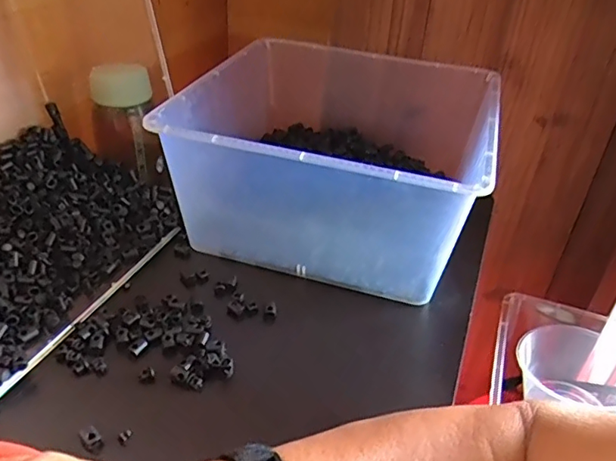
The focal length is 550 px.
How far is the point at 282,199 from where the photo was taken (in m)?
0.480

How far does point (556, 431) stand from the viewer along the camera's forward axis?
0.993 ft

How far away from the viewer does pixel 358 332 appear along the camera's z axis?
484mm

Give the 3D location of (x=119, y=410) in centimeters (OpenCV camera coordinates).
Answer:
(-13.8, 13.2, 40.0)

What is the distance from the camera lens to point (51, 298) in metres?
0.463

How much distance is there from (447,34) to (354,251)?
302 millimetres

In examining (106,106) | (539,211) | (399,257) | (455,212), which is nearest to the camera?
(455,212)

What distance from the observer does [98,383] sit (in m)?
0.419

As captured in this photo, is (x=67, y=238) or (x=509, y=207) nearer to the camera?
(x=67, y=238)

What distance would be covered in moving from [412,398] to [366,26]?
430 mm

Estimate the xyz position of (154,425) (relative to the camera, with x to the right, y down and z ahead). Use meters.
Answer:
(-0.110, 0.140, 0.393)

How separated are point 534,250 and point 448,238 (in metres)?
0.481

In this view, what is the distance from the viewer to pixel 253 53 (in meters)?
0.651

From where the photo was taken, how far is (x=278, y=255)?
53.4 centimetres

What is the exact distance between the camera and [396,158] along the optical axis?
2.253ft

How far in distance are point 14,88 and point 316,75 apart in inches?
13.40

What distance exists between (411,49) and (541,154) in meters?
0.231

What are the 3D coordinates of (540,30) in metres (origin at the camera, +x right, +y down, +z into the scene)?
(0.251, -0.216, 0.591)

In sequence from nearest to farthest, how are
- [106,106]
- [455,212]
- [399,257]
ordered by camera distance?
1. [455,212]
2. [399,257]
3. [106,106]

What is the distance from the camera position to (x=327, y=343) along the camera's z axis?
1.564 feet

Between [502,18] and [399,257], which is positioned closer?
[399,257]

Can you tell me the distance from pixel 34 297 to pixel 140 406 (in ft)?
0.462

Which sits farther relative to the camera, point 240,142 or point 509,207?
point 509,207
